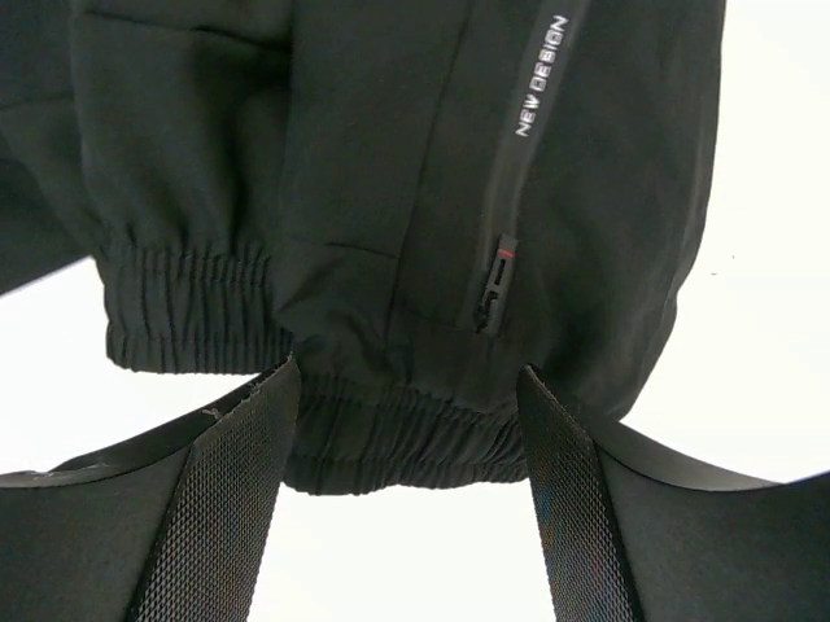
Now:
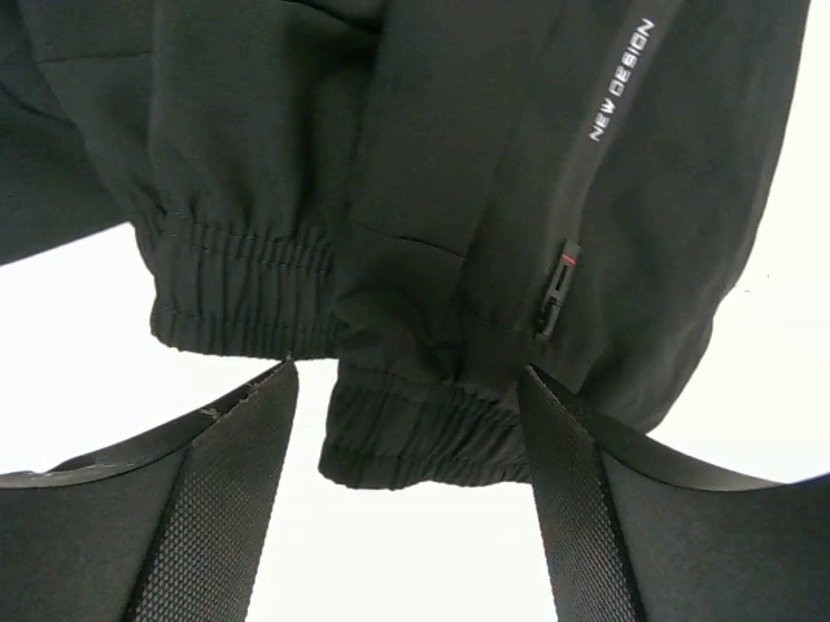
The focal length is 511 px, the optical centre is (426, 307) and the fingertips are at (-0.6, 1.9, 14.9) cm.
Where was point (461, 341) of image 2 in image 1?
[409, 342]
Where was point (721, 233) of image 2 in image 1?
[663, 216]
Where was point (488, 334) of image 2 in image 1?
[431, 333]
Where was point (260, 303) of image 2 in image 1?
[207, 320]
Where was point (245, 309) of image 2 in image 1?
[194, 326]
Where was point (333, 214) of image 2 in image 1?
[269, 229]
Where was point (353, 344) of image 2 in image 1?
[301, 352]
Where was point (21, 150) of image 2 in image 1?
out of view
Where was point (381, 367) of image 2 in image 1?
[332, 373]
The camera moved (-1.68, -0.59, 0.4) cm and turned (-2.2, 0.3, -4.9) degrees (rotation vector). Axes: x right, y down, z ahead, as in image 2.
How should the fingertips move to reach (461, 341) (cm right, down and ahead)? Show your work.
Match in image 1: (409, 342)
Lens distortion: small
Without the rotation = (409, 342) rotated by (2.2, -0.3, 4.9) degrees = (404, 321)
Parallax in x = 404 − 461 = -57 px
Pixels from centre = 404 − 426 = -22 px
Depth = (focal length × move right − pixels from centre × move ahead) ÷ parallax = (511 × (-1.68) − (-22) × 0.4) ÷ (-57) = (-858.48 − (-8.8)) ÷ (-57) = -849.68 ÷ (-57) = 14.9 cm
Right of the camera = (x − centre x) × depth ÷ focal length = (461 − 426) × 14.9 ÷ 511 = 1.0 cm
Down from the camera = (y − centre y) × depth ÷ focal length = (341 − 307) × 14.9 ÷ 511 = 1.0 cm
From the fingertips = (right, down, depth) − fingertips = (1.0, 1.0, 14.9) − (-0.6, 1.9, 14.9) = (1.6, -0.9, 0.0) cm
Between the fingers? maybe
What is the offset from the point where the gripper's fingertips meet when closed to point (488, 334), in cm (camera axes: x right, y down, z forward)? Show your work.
Match in image 1: (431, 333)
Lens distortion: small
Without the rotation = (431, 333) rotated by (2.2, -0.3, 4.9) degrees = (427, 314)
Parallax in x = 427 − 488 = -61 px
Pixels from centre = 427 − 426 = 1 px
Depth = (focal length × move right − pixels from centre × move ahead) ÷ parallax = (511 × (-1.68) − 1 × 0.4) ÷ (-61) = (-858.48 − 0.4) ÷ (-61) = -858.88 ÷ (-61) = 14.1 cm
Right of the camera = (x − centre x) × depth ÷ focal length = (488 − 426) × 14.1 ÷ 511 = 1.7 cm
Down from the camera = (y − centre y) × depth ÷ focal length = (334 − 307) × 14.1 ÷ 511 = 0.7 cm
From the fingertips = (right, down, depth) − fingertips = (1.7, 0.7, 14.1) − (-0.6, 1.9, 14.9) = (2.3, -1.2, -0.8) cm
Between the fingers? maybe
